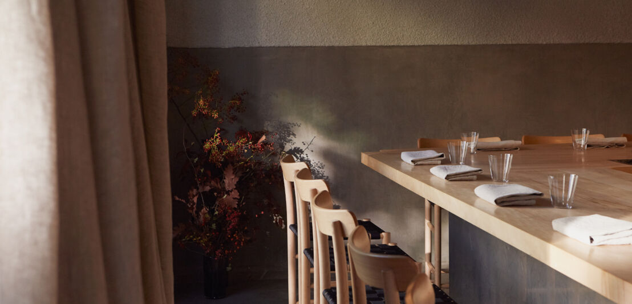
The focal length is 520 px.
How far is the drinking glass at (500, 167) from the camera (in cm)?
191.2
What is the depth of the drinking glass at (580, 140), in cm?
286.1
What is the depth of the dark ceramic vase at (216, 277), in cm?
366.2
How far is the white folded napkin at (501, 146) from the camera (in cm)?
297.3
